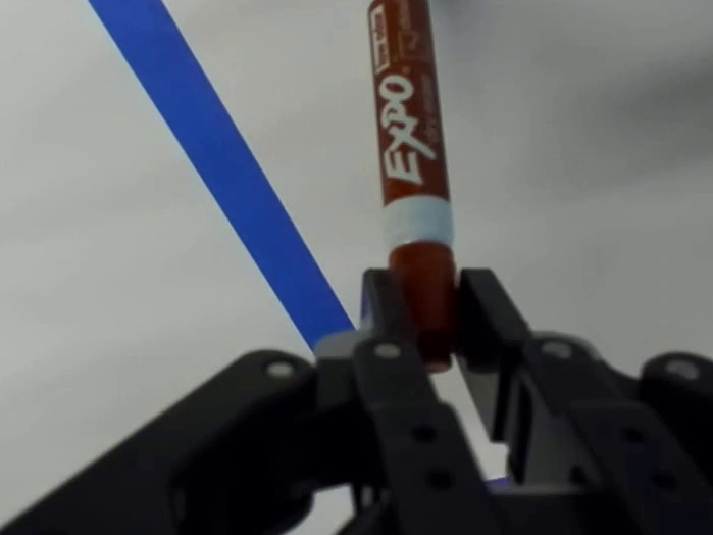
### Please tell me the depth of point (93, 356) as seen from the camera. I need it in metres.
0.344 m.

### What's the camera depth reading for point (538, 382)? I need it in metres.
0.124 m.

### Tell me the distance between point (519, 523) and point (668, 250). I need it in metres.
0.221 m.

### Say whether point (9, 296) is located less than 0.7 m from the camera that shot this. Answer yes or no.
Yes.

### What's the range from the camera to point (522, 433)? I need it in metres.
0.135 m.

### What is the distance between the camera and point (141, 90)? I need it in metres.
0.260 m.

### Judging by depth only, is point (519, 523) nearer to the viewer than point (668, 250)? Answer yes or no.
Yes.

